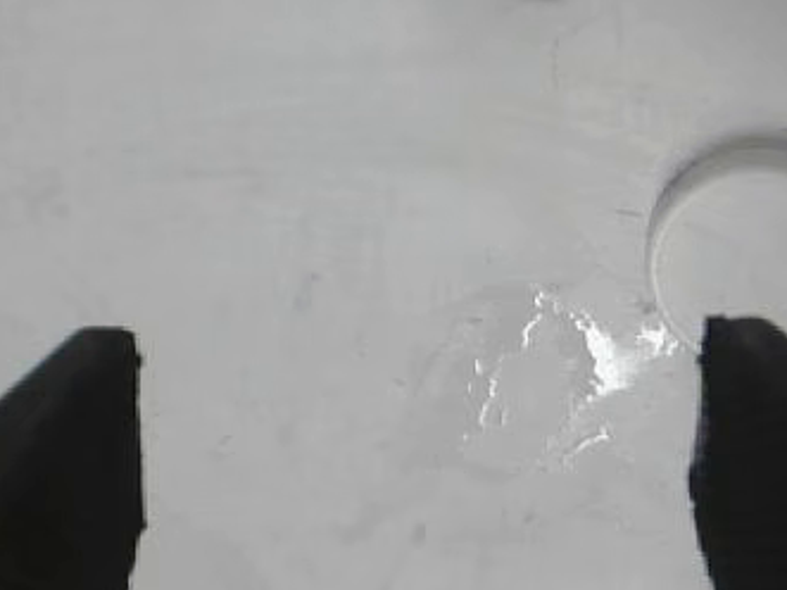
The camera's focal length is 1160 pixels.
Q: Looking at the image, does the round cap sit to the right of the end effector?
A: yes
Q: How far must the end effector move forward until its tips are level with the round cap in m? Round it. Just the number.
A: 0.08
